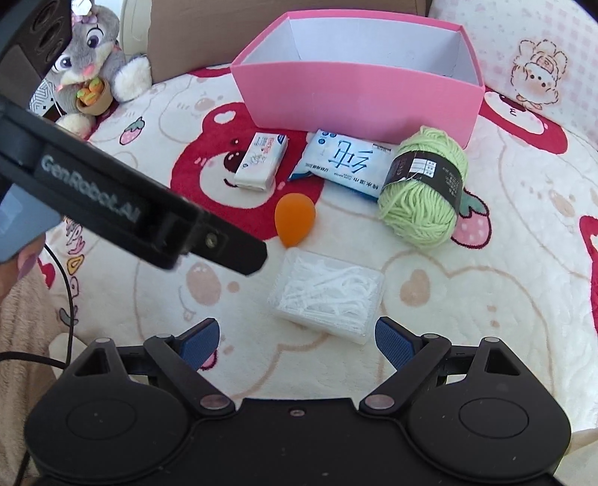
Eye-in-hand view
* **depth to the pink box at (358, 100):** 0.267 m
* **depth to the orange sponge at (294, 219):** 0.266 m
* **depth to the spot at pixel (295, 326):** 0.240 m
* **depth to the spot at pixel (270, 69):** 0.258 m
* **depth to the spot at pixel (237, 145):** 0.356 m
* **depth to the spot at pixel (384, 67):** 0.214 m
